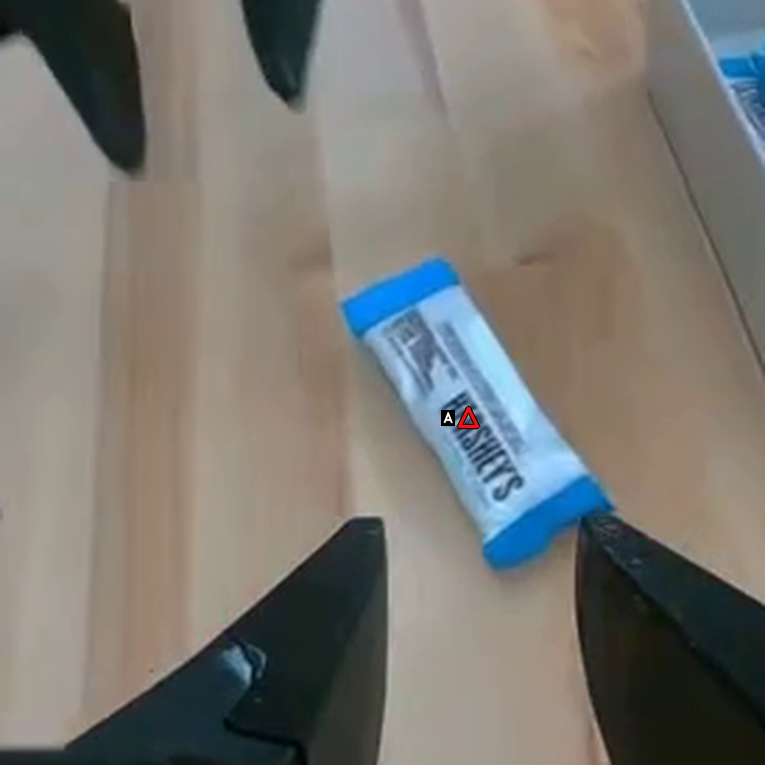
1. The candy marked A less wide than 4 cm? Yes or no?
yes
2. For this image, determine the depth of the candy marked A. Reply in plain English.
The z-distance from the camera to the candy marked A is 23.0 cm.
